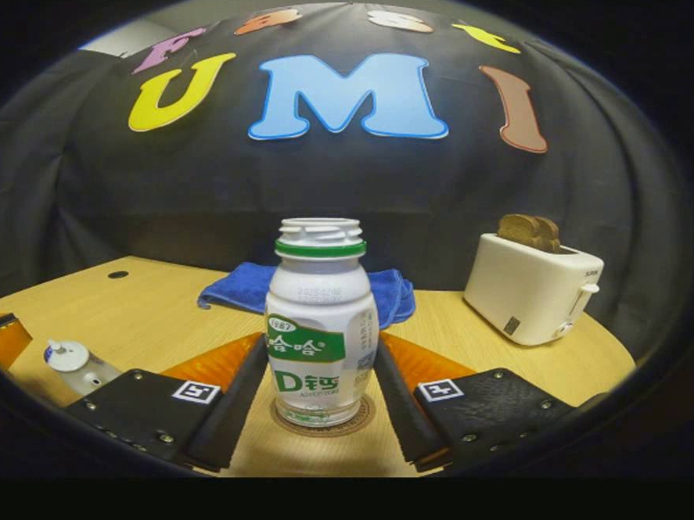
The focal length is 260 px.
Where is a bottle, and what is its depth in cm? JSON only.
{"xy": [320, 313], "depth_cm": 11.0}
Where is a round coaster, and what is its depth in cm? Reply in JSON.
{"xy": [344, 428], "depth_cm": 15.4}
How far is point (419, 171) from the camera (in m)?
0.40
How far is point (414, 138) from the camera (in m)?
0.38
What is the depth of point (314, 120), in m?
0.40
